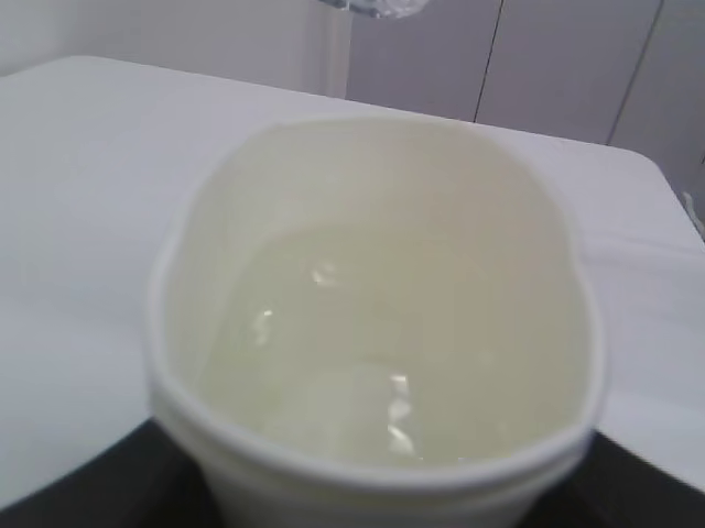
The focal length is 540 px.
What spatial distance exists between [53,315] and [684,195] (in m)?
1.438

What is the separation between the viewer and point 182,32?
2.123 ft

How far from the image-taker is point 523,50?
1.179 m

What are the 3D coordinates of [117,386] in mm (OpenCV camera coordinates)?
(-88, 53, 204)

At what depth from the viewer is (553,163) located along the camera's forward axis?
1.415 ft

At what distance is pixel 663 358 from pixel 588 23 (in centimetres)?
107.8

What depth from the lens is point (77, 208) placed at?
30.6 cm

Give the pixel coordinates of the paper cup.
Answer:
(375, 319)

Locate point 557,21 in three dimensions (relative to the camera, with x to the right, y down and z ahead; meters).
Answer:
(0.426, -0.467, 1.135)

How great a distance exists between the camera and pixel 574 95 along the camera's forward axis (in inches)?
47.64

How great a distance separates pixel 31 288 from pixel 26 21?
35.4 centimetres

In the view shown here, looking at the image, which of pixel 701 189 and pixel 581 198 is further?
pixel 701 189

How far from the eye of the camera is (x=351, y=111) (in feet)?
1.610

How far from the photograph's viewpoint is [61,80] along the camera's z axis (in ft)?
1.579

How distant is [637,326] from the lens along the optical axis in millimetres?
265

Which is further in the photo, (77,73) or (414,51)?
(414,51)

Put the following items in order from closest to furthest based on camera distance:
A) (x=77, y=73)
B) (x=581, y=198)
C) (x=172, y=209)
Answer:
(x=172, y=209) < (x=581, y=198) < (x=77, y=73)

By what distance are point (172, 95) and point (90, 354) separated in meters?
0.320
